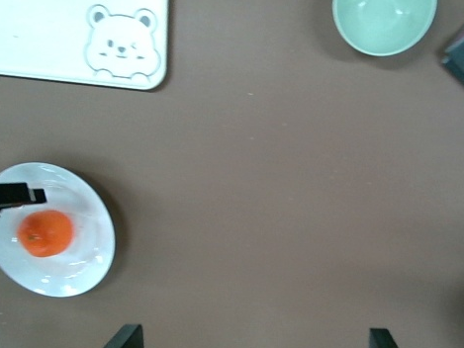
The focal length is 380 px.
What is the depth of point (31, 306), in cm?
68.1
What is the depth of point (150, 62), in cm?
55.2
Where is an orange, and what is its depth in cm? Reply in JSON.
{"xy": [46, 232], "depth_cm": 57.6}
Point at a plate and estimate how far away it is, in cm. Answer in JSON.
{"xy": [67, 274], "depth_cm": 63.4}
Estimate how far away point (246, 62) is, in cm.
53.9
